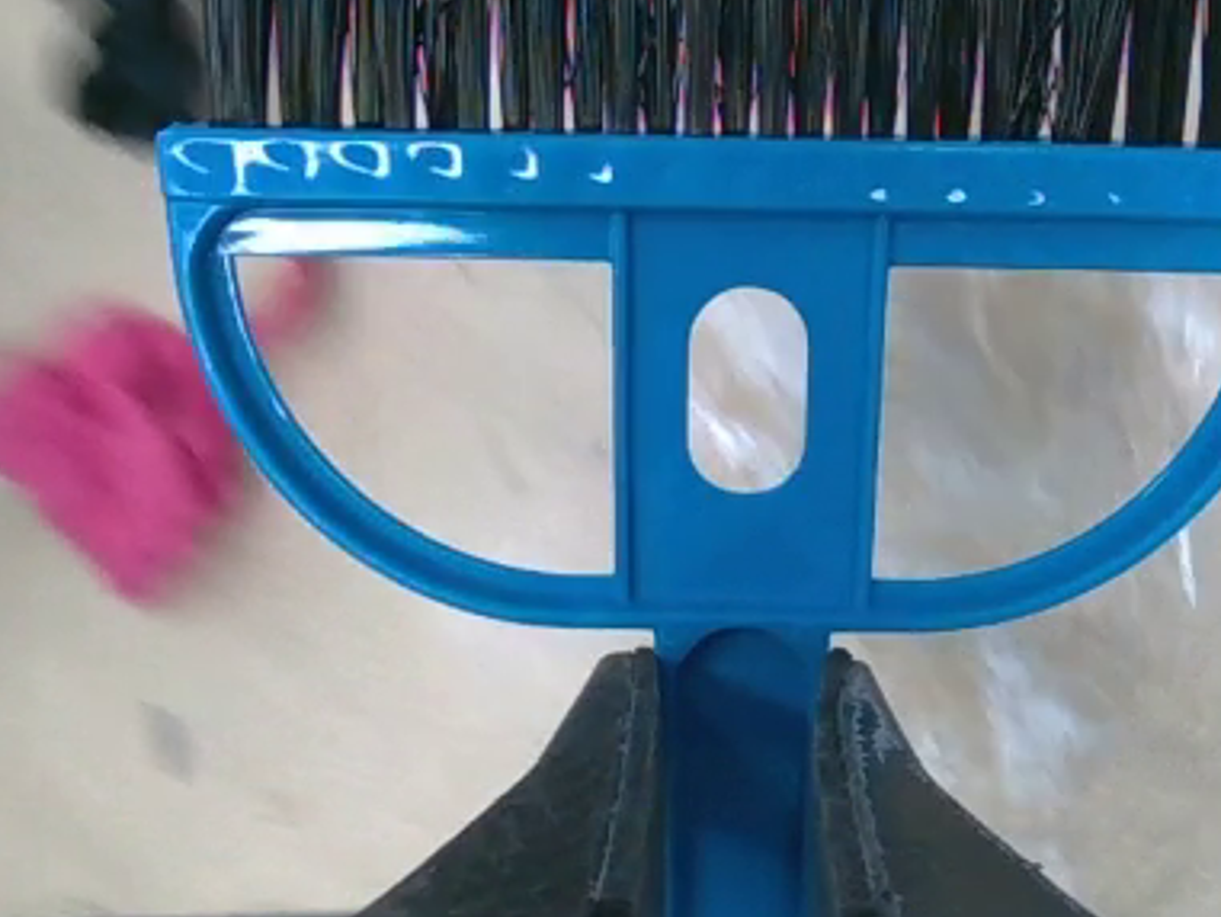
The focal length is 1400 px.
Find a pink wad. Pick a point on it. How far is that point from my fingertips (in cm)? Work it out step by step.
Where the fingertips would meet: pixel (738, 766), depth: about 14.8 cm
Pink wad: pixel (94, 421), depth: about 25.4 cm
Ahead = object depth - fingertip depth = 25.4 - 14.8 = 10.6 cm
Right of the fingertips: about -11.9 cm
Down from the fingertips: about -4.4 cm
Straight-line distance = sqrt(ahead^2 + right^2 + down^2) = sqrt(10.6^2 + (-11.9)^2 + (-4.4)^2) = 16.5 cm
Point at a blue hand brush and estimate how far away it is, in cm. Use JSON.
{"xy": [716, 20], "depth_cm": 11.2}
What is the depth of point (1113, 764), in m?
0.236
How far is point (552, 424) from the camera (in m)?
0.251
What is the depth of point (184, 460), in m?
0.251
